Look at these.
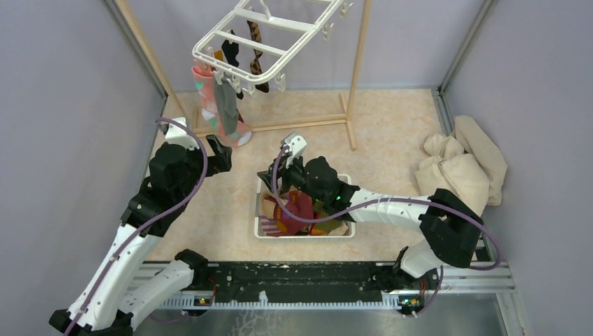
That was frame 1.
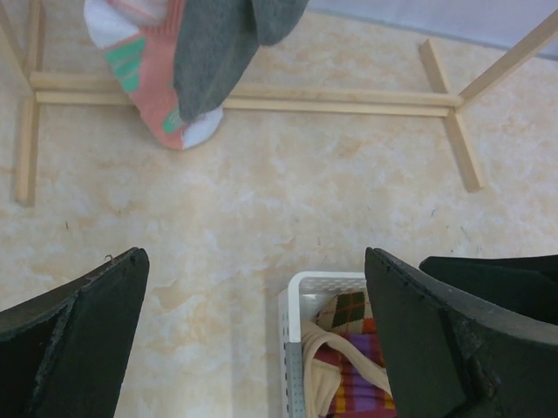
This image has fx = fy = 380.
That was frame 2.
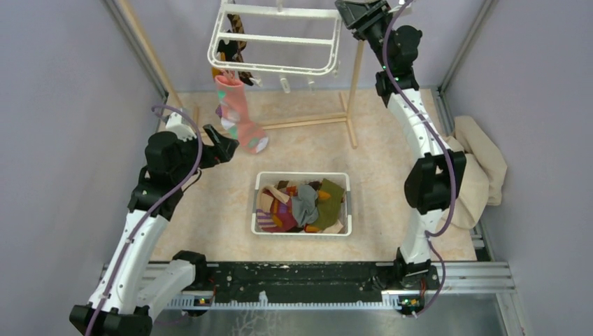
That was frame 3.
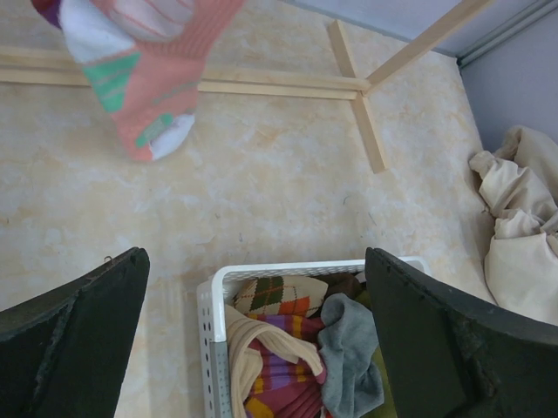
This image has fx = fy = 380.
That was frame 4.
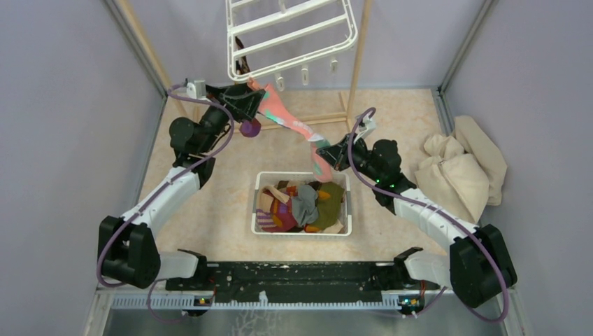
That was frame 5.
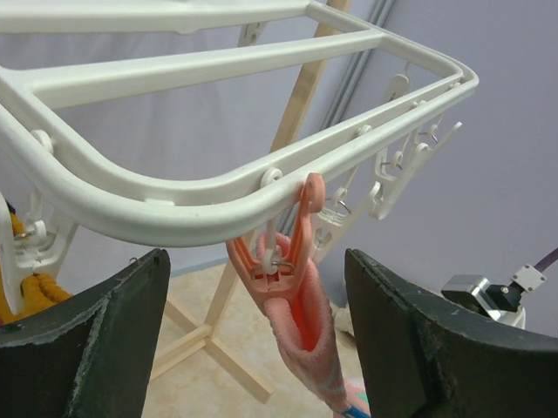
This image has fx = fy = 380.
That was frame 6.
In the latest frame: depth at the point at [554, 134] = 67.7 cm
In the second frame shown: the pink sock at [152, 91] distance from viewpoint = 36.1 cm
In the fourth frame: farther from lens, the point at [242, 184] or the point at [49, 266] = the point at [242, 184]
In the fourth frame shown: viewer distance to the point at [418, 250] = 61.5 cm
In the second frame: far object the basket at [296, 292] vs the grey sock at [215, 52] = the basket
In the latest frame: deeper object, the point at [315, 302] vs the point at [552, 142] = the point at [552, 142]
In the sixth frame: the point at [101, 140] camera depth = 50.1 cm
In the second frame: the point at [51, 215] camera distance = 38.8 cm
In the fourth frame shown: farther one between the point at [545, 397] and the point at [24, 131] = the point at [24, 131]
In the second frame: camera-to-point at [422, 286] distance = 10.4 cm
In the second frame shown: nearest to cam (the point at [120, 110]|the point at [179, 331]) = the point at [179, 331]
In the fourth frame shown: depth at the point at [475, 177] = 76.7 cm
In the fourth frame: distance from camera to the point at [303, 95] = 56.7 cm
